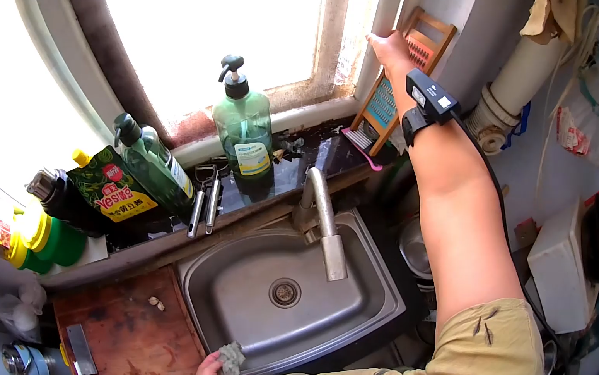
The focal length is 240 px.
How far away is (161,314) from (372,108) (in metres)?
0.744

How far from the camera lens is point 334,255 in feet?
1.027

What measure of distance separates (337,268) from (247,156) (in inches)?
9.96

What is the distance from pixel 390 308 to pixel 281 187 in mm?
488

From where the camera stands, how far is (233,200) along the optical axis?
0.488 metres

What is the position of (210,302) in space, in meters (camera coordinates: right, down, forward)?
(-0.299, 0.392, 0.703)

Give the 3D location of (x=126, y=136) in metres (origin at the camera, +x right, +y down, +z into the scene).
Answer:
(-0.245, -0.072, 0.268)

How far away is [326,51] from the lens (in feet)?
1.327

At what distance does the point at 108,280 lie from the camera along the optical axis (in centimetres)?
49.9

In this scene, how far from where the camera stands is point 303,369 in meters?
0.498

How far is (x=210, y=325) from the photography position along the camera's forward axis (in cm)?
67.1

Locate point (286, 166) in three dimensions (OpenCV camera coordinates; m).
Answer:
(-0.041, -0.065, 0.735)

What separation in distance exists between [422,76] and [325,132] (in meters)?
0.373

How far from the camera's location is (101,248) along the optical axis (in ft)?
1.308

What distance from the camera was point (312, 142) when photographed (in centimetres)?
57.3

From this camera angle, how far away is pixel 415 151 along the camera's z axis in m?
0.259
